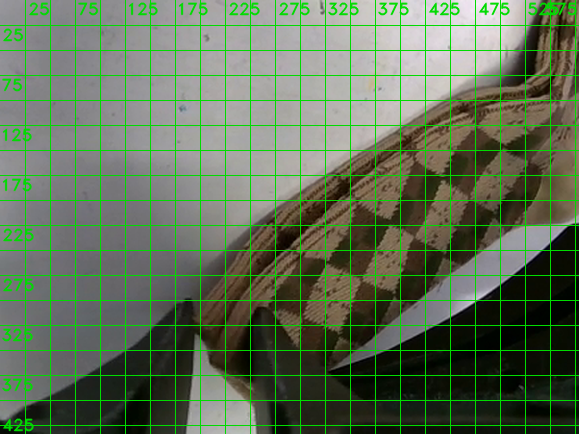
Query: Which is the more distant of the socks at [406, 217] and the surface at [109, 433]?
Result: The socks at [406, 217].
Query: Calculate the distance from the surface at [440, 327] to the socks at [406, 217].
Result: Approx. 4.0 cm.
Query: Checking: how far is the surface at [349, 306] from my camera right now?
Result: Approx. 18.7 cm.
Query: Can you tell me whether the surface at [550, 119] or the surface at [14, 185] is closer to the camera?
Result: The surface at [14, 185].
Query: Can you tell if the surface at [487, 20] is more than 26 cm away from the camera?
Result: No.
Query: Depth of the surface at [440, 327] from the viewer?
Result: Approx. 18.4 cm.
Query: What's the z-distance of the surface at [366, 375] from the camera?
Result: Approx. 18.1 cm.
